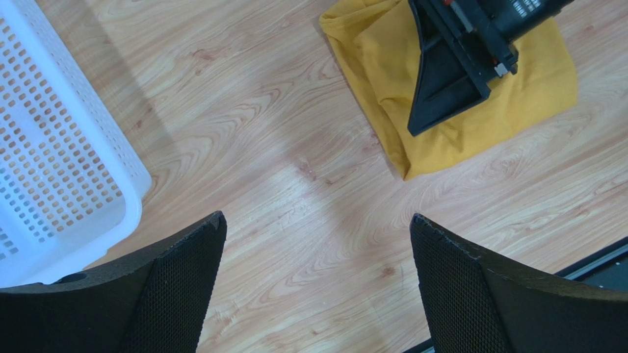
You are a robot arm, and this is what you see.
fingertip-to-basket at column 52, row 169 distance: 40.9 cm
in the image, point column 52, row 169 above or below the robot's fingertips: above
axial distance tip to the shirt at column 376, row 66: 25.1 cm
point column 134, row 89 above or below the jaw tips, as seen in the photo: above
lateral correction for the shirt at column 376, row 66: right
